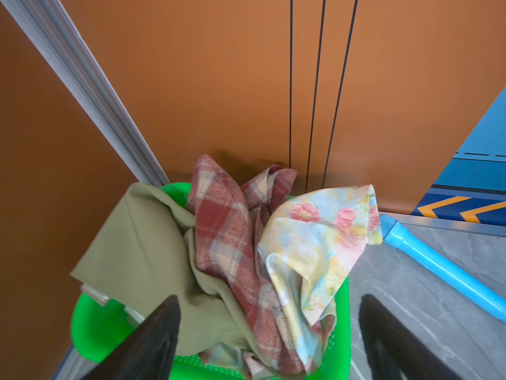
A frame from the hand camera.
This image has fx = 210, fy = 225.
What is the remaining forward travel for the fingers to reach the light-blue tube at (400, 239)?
9.6 inches
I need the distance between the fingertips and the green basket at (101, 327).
13.1 inches
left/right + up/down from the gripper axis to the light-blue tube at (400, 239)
right: 9.5 inches, down: 6.7 inches
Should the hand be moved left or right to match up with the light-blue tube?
right
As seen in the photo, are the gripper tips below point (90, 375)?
no
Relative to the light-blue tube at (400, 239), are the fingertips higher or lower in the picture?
lower
